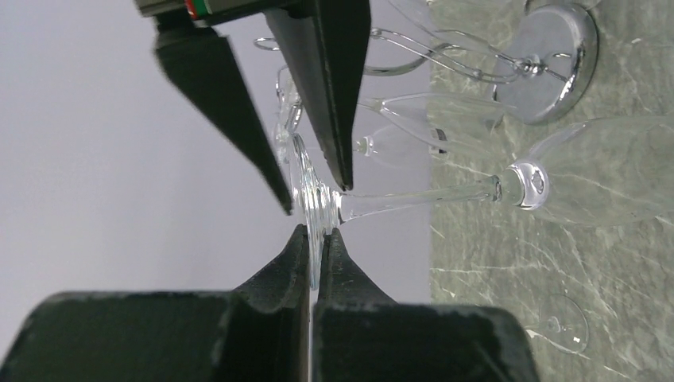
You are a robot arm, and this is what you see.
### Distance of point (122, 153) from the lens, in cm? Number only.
62.2

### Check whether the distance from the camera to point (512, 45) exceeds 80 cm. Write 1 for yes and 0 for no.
0

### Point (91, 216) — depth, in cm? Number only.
61.2

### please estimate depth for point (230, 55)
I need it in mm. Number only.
115

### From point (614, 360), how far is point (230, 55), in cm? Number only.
46.2

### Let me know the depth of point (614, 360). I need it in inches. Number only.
14.0

